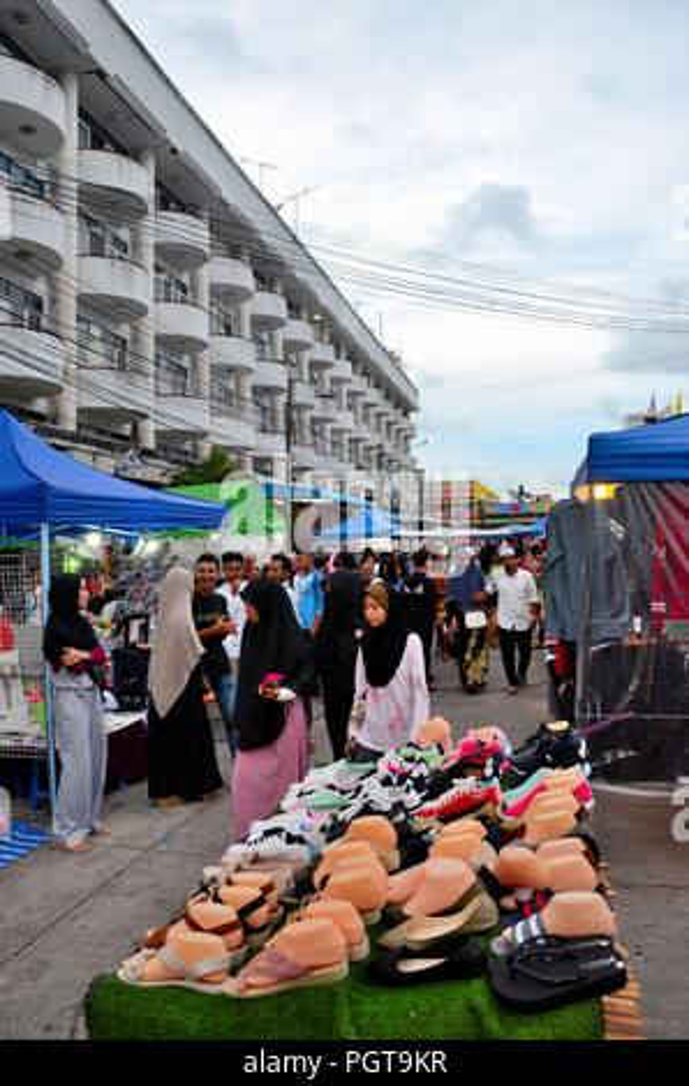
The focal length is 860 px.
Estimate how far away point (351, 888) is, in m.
2.758
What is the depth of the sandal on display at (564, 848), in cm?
296.9
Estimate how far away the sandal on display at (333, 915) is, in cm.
255.7
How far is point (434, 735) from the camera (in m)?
4.551
